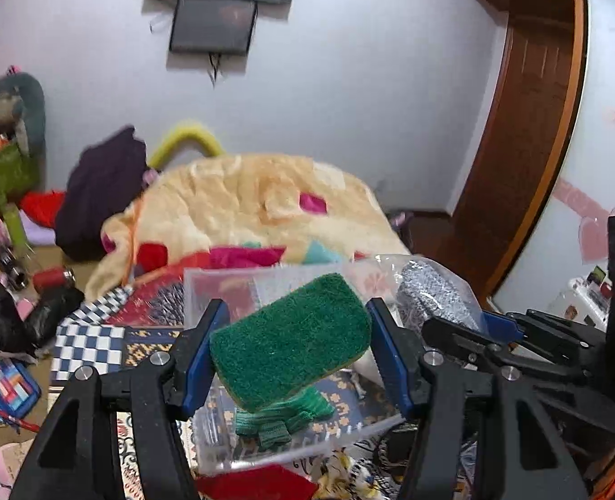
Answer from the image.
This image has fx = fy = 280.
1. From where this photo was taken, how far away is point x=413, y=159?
1.86 m
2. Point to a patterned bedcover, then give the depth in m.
x=87, y=344, 0.20 m
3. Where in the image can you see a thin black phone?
I don't see any thin black phone in this image.
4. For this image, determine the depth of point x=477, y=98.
1.69 m
